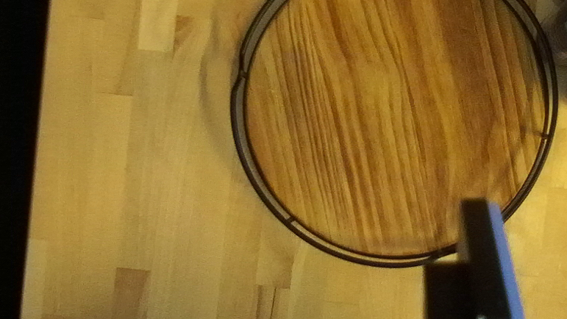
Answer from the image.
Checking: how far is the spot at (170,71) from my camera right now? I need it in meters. 0.634
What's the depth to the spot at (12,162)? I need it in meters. 0.845
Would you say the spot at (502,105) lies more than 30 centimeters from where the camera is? Yes
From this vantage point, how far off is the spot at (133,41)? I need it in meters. 0.638
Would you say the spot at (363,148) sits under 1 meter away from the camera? Yes
